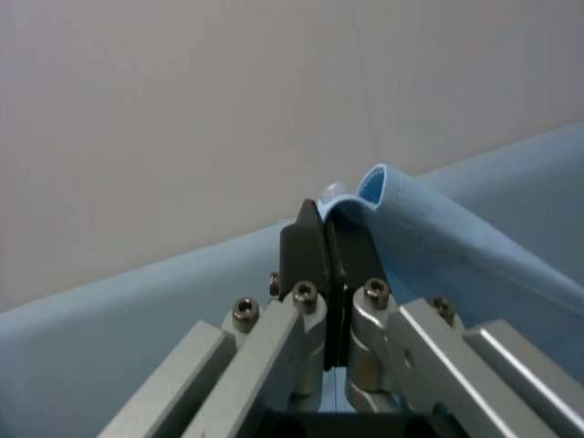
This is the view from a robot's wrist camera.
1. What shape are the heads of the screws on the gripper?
The screw heads are round.
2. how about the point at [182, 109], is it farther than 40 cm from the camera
Yes
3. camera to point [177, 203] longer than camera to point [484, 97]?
Yes
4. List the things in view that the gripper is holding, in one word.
Cloth
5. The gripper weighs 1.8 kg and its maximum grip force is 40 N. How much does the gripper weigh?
The gripper weighs 1.8 kg.
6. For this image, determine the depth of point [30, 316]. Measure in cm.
77.4 cm
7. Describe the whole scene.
A silver gripper with black fingertips is closed on the edge of a light blue cloth, pulling up a fold. The cloth lies across the lower part of the view, with a plain beige surface beyond it.
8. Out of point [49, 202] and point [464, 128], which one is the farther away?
Point [49, 202]
